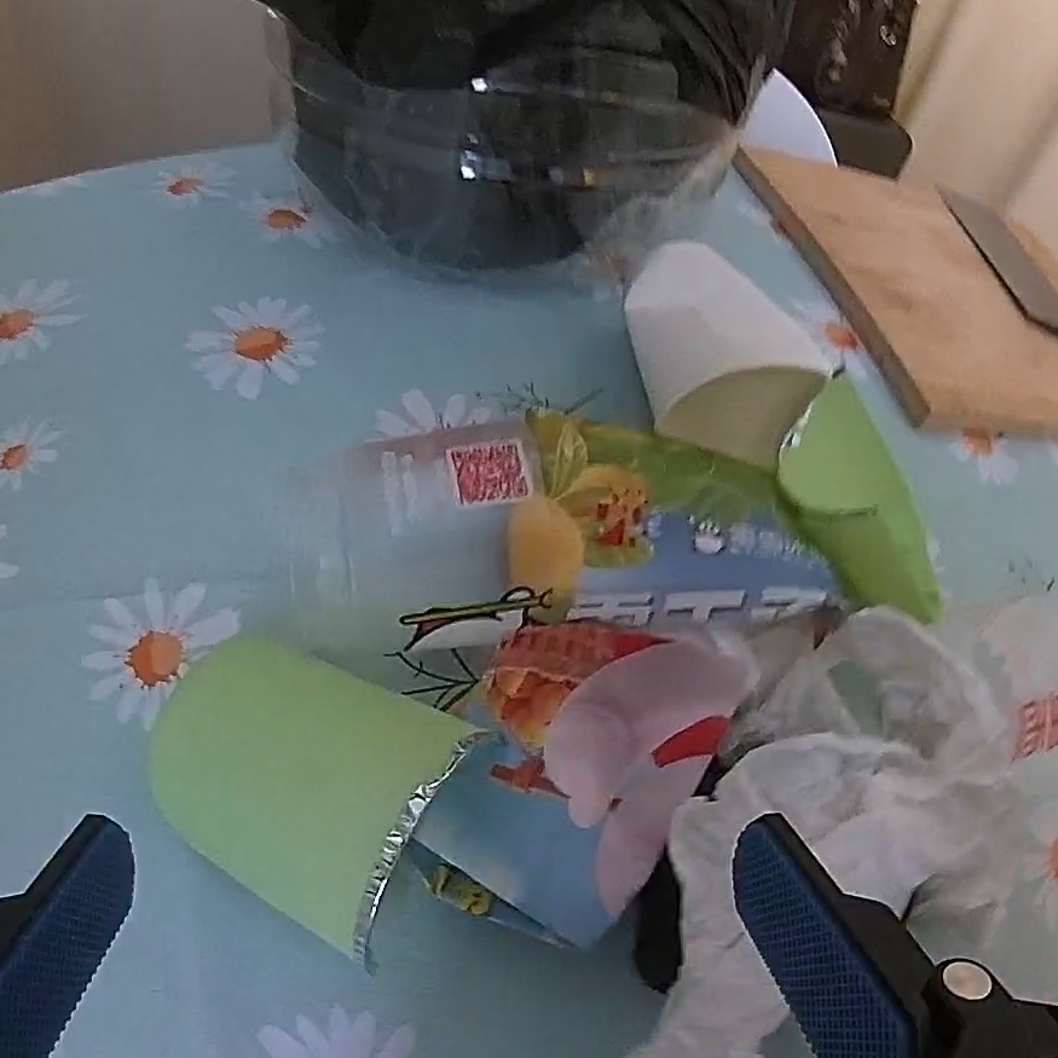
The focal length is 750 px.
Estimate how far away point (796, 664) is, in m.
0.214
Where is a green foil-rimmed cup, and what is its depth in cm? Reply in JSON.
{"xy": [294, 774], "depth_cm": 17.5}
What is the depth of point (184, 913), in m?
0.200
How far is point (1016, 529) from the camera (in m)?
0.298
